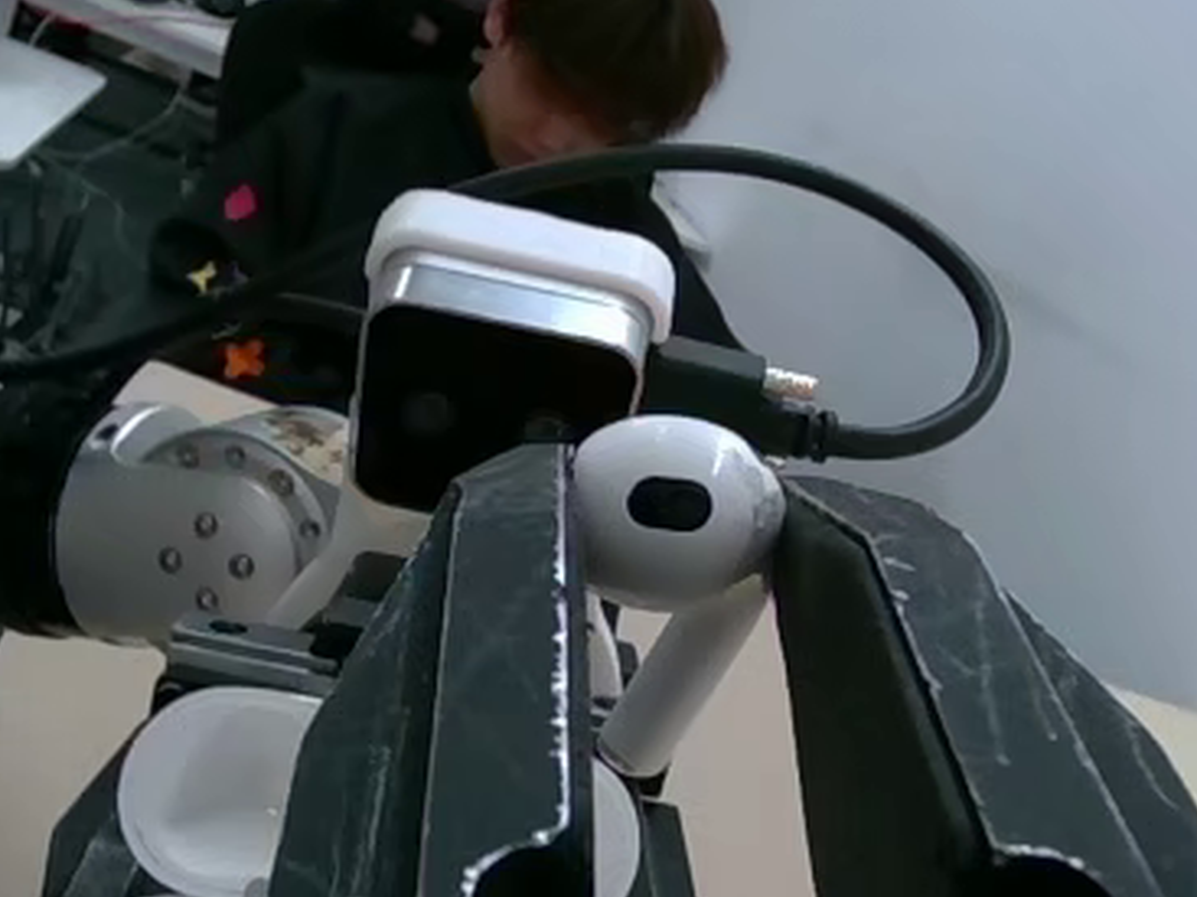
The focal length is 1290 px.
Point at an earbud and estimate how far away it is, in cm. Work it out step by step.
Location: (680, 507)
Edges: (680, 419), (680, 608)
Size in the image = 608 - 419 = 189 px
True size: about 1.5 cm
Depth = focal length * true size / size in the image = 1290 * 1.5 / 189 = 10.2 cm
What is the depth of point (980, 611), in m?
0.072
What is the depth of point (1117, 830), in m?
0.061
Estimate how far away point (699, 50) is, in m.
1.127
